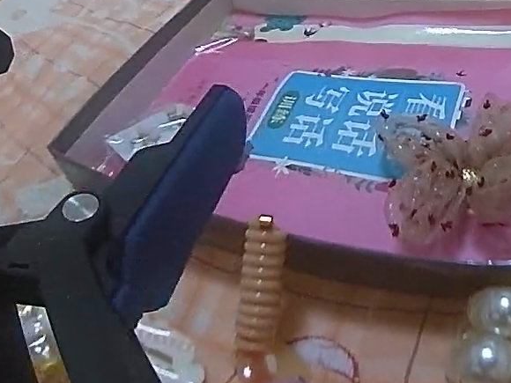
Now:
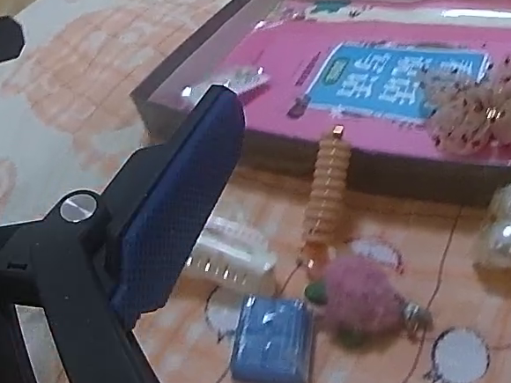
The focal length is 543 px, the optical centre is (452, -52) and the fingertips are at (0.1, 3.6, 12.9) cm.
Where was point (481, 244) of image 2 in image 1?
[455, 359]
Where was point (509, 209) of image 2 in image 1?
[489, 322]
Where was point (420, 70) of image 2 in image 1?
[382, 114]
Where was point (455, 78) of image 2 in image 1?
[422, 127]
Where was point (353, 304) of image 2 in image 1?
out of view
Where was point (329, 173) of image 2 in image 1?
[261, 273]
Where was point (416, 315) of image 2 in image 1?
out of view
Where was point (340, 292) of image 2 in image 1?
out of view
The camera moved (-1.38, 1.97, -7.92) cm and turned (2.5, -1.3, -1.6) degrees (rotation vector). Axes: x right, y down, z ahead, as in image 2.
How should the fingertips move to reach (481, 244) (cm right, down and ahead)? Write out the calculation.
In image 1: (455, 359)
Lens distortion: too large to triangulate
Depth ≈ 23.2 cm
Right of the camera ≈ 1.4 cm
Down from the camera ≈ 14.2 cm
Offset = (right, down, depth) - fingertips = (1.4, 14.2, 23.2) - (0.1, 3.6, 12.9) = (1.3, 10.6, 10.3) cm
Between the fingers? no
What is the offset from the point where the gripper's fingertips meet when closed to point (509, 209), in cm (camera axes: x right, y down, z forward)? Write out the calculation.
In image 1: (489, 322)
Lens distortion: too large to triangulate
Depth ≈ 23.4 cm
Right of the camera ≈ 2.7 cm
Down from the camera ≈ 12.3 cm
Offset = (right, down, depth) - fingertips = (2.7, 12.3, 23.4) - (0.1, 3.6, 12.9) = (2.6, 8.7, 10.5) cm
Between the fingers? no
